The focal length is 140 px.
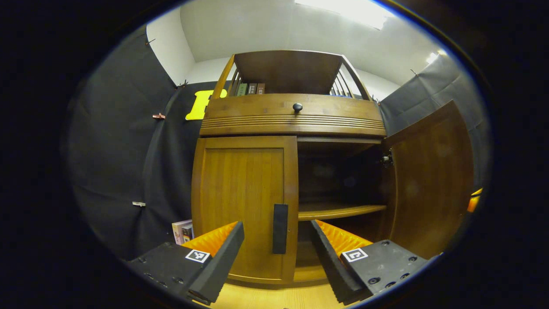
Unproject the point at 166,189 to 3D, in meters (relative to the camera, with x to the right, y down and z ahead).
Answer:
(-0.716, 0.263, 0.705)

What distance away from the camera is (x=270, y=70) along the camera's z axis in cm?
68.7

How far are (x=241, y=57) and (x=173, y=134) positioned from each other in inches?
28.69

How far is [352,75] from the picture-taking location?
47.7 cm

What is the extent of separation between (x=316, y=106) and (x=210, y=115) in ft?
1.054

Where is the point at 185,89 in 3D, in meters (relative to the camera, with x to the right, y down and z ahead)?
(-0.789, -0.656, 0.938)

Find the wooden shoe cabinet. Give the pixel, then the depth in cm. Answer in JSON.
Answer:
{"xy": [293, 118], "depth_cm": 36.8}

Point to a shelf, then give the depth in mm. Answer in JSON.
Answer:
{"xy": [337, 211], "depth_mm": 339}

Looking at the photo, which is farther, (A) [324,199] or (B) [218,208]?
(A) [324,199]

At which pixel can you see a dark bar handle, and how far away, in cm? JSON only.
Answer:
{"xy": [279, 228], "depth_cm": 26.9}

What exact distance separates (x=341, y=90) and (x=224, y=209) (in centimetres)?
87.7

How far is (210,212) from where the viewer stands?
0.313 m

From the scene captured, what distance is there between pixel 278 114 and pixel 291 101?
0.211 feet

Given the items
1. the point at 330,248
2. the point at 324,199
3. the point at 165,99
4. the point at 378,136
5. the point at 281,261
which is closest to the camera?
the point at 330,248

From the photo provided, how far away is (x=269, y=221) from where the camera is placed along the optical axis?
304mm

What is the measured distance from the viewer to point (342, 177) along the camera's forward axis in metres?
0.625

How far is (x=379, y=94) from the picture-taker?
1364 mm

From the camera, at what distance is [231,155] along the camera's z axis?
35.2cm

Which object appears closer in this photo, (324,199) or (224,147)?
(224,147)

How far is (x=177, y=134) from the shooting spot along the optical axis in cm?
80.9
